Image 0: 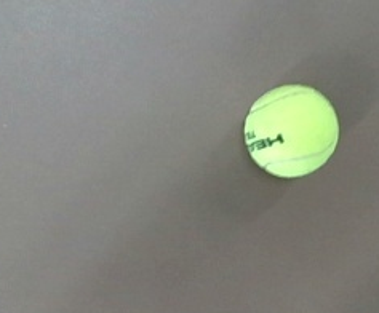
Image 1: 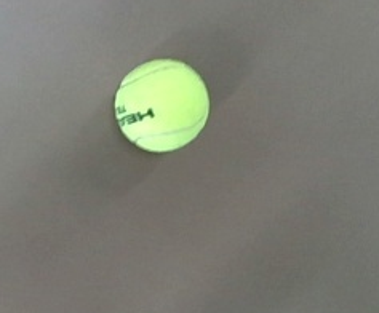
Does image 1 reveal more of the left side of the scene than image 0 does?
No.
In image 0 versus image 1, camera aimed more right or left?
Left.
